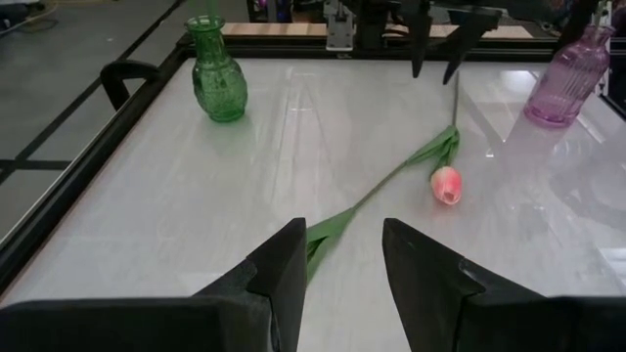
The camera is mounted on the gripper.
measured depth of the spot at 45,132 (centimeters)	188.9
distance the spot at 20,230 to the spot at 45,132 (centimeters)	208.0
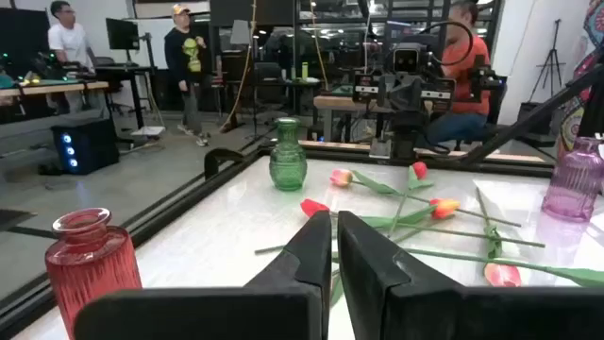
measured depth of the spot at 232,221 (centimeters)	48.3
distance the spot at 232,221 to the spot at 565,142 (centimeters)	371.3
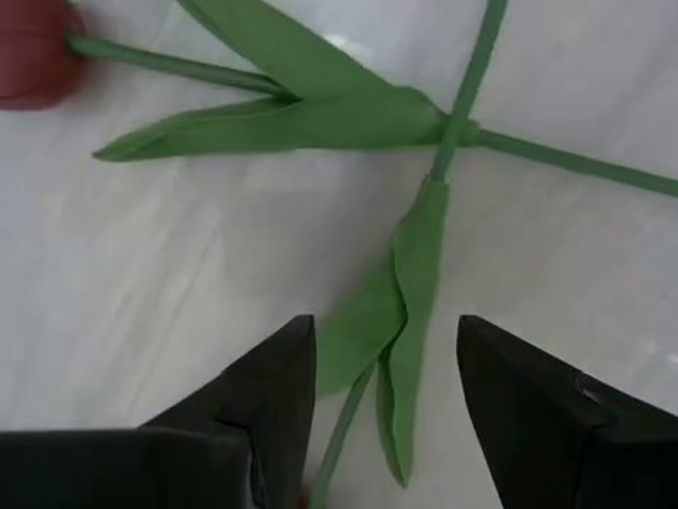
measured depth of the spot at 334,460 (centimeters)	15.9
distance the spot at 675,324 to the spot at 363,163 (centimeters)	11.1
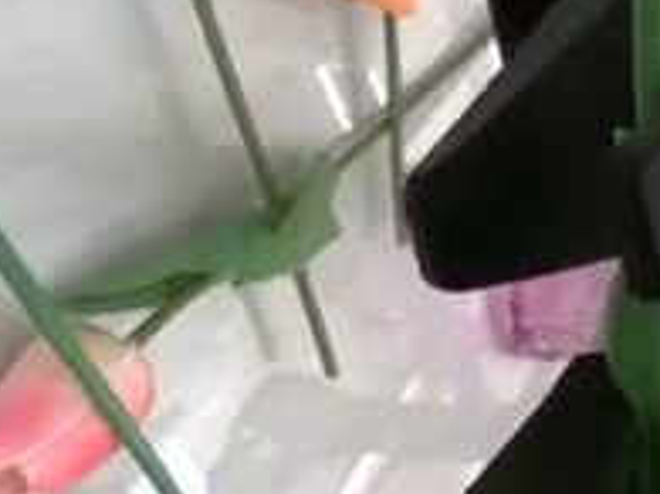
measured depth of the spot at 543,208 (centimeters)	11.1
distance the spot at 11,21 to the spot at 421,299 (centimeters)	21.2
